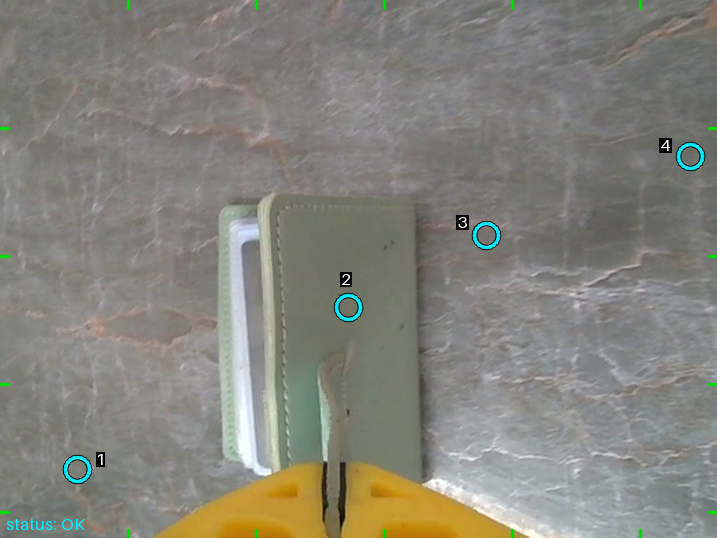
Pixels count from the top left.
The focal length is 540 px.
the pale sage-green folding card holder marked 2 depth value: 147mm
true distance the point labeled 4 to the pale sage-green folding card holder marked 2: 109mm
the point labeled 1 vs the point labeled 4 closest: The point labeled 4
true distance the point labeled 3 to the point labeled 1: 229mm
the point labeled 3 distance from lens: 183mm
